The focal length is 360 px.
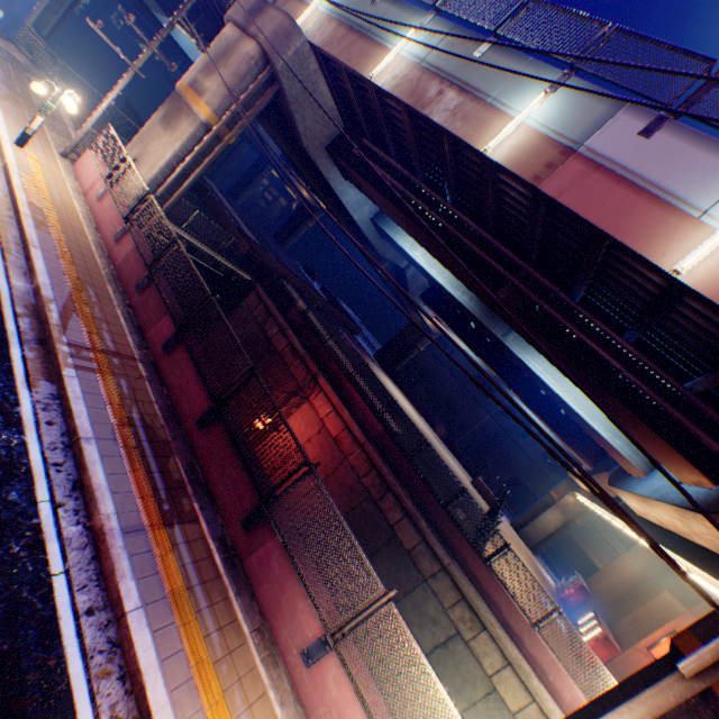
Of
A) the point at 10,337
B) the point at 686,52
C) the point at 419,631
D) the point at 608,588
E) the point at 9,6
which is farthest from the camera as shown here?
the point at 608,588

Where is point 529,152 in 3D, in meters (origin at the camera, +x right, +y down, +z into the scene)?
(4.04, -4.91, 8.52)

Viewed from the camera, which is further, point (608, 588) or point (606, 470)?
point (608, 588)

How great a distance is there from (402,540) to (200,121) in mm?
18468

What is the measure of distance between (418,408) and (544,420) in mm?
15697

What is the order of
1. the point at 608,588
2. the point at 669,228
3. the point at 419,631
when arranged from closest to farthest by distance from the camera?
the point at 669,228, the point at 419,631, the point at 608,588

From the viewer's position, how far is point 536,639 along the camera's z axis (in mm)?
12992

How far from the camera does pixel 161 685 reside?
4293mm

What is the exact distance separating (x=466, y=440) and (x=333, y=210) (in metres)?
36.4

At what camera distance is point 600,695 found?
613 cm

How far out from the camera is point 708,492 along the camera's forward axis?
8289 millimetres

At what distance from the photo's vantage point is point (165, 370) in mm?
8469

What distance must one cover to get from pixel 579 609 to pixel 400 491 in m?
19.5

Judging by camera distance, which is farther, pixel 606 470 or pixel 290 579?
pixel 606 470

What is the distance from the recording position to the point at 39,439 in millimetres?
5461

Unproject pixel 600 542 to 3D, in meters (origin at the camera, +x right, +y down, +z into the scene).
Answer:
(26.10, 19.77, 38.94)

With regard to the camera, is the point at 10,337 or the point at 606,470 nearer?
the point at 10,337

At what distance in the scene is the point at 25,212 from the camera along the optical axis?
8898mm

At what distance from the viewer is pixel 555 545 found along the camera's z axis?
42.8 m

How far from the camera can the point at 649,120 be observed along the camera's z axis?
7.58 meters

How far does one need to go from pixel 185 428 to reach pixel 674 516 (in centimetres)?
1289

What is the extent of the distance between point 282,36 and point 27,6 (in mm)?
15517

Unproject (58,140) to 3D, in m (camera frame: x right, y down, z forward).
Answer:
(-11.51, -8.37, 13.77)
